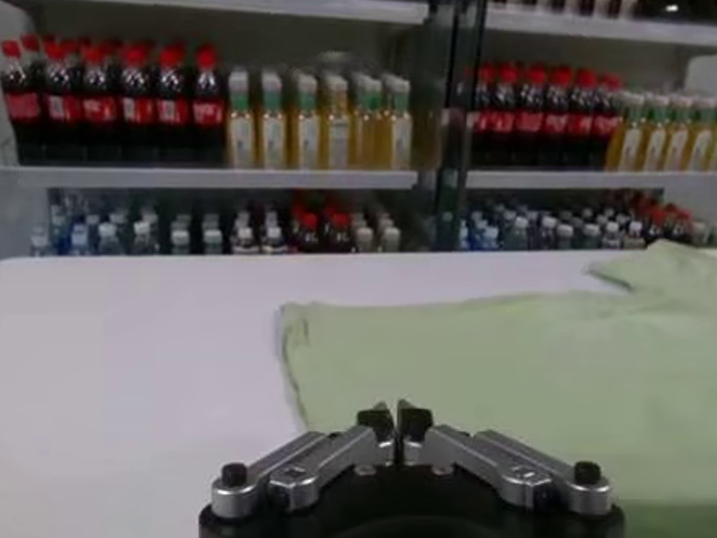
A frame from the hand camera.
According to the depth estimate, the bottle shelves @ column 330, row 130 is 4.0 feet from the camera.
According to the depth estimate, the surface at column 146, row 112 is 3.7 feet from the camera.
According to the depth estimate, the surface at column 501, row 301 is 1.5 feet from the camera.
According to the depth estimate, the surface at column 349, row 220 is 4.3 feet from the camera.
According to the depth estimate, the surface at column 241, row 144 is 3.9 feet from the camera.
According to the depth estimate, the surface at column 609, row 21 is 4.2 feet from the camera.
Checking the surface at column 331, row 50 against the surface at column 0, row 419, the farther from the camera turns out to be the surface at column 331, row 50.
